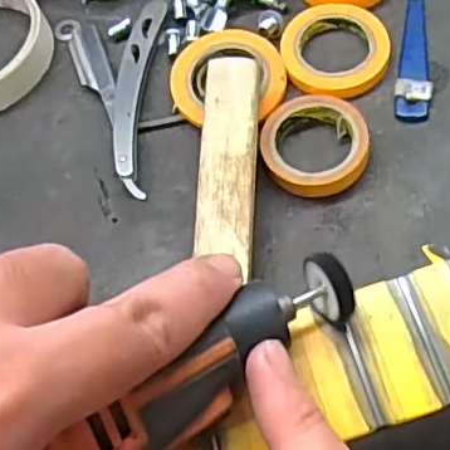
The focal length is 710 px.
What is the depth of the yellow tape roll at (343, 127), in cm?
34.7
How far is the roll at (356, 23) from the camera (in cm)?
37.3
